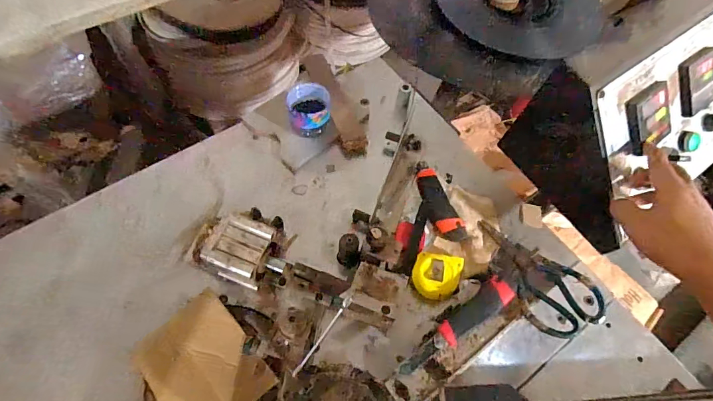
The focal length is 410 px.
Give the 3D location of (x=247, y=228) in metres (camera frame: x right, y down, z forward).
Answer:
(-0.157, 0.040, 0.585)

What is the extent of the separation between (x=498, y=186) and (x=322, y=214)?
32.3 centimetres

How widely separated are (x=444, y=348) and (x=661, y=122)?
40.6cm

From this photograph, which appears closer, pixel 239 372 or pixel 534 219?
pixel 239 372

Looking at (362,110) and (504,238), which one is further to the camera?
(362,110)

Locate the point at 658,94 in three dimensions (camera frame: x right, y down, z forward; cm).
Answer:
(37.6, -13.2, 50.5)

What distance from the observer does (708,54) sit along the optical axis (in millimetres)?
544

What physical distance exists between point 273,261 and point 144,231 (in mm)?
249

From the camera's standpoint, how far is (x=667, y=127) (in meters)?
0.532

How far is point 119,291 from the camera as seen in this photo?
66.0 cm

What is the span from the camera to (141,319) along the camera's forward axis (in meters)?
0.656

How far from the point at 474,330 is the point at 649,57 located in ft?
1.350

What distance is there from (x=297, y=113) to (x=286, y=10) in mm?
1023

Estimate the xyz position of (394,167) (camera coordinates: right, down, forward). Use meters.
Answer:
(0.068, -0.060, 0.736)

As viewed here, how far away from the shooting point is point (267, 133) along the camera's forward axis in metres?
0.763

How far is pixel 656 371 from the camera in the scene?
1.959 ft

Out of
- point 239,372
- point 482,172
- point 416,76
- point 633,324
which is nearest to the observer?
point 239,372

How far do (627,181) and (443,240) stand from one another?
0.890 feet

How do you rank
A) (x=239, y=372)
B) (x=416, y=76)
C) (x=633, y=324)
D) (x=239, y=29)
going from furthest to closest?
(x=239, y=29)
(x=416, y=76)
(x=633, y=324)
(x=239, y=372)

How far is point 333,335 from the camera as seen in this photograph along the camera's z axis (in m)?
0.587

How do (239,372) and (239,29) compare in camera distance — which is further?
(239,29)

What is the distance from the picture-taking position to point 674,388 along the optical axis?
0.581m

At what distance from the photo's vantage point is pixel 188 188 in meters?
0.731
